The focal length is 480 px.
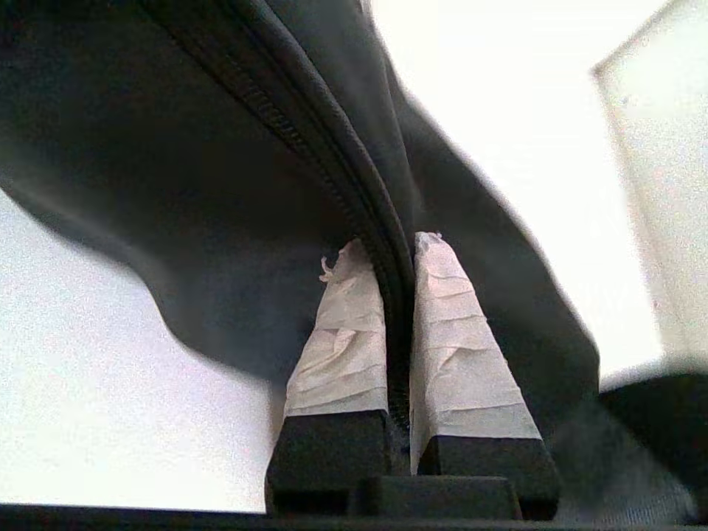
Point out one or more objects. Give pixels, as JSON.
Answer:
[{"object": "bag", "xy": [203, 184]}]

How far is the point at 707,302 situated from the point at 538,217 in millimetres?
171

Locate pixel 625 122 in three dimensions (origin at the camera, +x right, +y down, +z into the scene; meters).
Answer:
(0.312, -0.164, 0.559)

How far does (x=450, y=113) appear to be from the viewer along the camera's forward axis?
0.481 m

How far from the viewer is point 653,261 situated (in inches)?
19.40

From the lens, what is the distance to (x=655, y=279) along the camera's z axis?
479mm

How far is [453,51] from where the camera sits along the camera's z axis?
495 millimetres

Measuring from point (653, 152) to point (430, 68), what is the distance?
10.10 inches

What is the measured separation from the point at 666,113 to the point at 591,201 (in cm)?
12.9

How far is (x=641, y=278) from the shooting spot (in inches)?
18.56

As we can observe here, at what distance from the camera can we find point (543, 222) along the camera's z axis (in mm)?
455

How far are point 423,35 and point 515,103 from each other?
13.1cm

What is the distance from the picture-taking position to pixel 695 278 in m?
0.458

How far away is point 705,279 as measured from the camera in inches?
17.68

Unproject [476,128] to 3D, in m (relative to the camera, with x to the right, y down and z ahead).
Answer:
(0.122, -0.135, 0.483)
